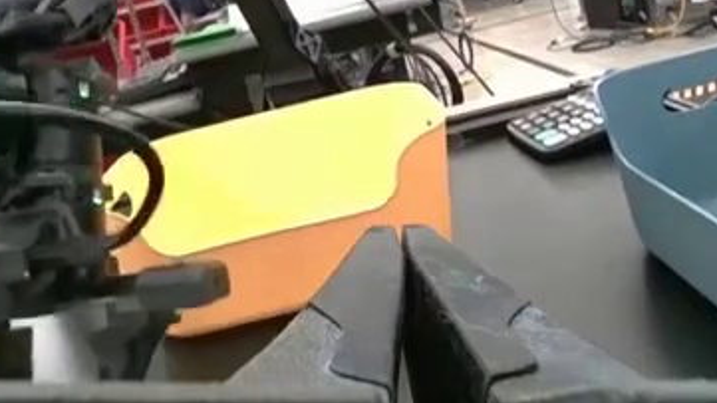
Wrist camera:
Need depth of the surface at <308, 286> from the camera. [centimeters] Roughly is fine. Around 47 cm.
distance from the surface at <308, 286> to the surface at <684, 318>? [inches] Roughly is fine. Best guess: 9 in.
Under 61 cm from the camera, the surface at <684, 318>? Yes.
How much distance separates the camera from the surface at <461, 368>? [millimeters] 71 mm or so.
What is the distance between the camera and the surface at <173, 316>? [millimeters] Around 359 mm.
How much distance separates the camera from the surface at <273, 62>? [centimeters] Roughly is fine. The depth is 73 cm.
